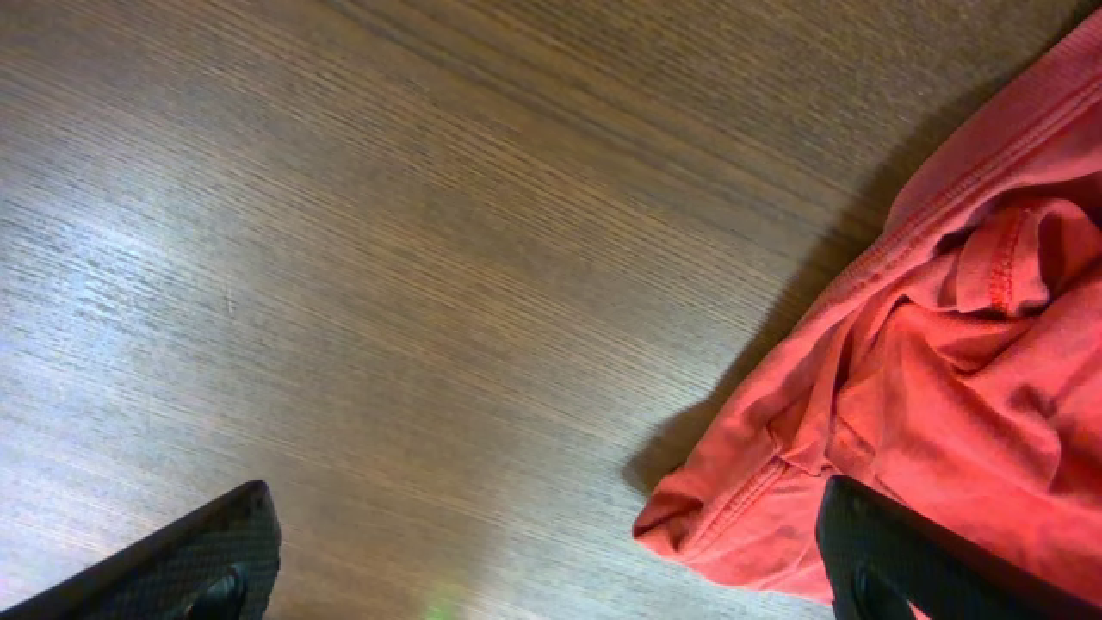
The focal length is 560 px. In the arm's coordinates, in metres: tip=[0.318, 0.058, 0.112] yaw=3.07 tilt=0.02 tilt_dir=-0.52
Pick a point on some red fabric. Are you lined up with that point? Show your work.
Red fabric: pixel (923, 393)
Spot straight below the gripper: (558, 259)
Gap right in the image ≈ 0.133 m
Gap up in the image ≈ -0.041 m
Image right, in the arm's axes = (cos(yaw), sin(yaw)) = (cos(3.07), sin(3.07)) = (-0.997, 0.072)
Image up, in the arm's axes = (-sin(yaw), cos(yaw)) = (-0.072, -0.997)
Move = gap right × image right + gap up × image up = 0.133 × (-0.997, 0.072) + (-0.041) × (-0.072, -0.997) = (-0.130, 0.050) m
Goal = tip + move = (0.318, 0.058) + (-0.130, 0.050) = (0.188, 0.108) m
Distance to move = √((-0.130)² + 0.050²) = 0.139 m
Lined up (within 0.02 m)? 0.139 ≥ 0.02, so no
